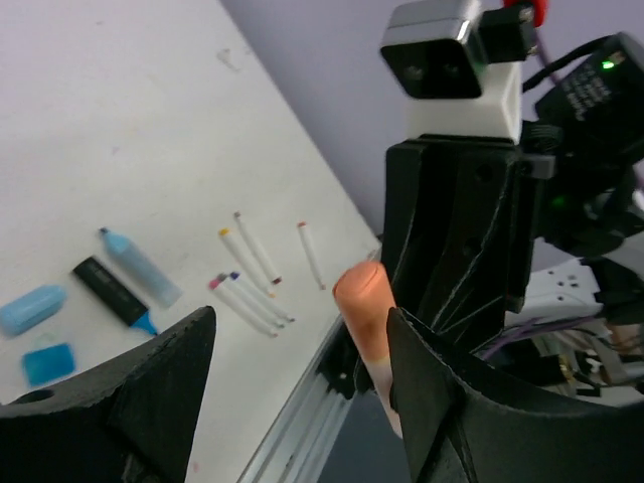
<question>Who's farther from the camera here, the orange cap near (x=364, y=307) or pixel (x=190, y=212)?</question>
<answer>pixel (x=190, y=212)</answer>
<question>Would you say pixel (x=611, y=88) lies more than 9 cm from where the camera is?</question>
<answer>Yes</answer>
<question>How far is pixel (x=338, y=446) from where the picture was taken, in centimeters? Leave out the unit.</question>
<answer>52</answer>
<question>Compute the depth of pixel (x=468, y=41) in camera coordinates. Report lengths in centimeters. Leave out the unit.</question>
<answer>15</answer>
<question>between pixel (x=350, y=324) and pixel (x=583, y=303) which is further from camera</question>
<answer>pixel (x=583, y=303)</answer>
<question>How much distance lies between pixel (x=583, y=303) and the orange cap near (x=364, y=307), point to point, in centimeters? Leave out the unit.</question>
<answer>43</answer>
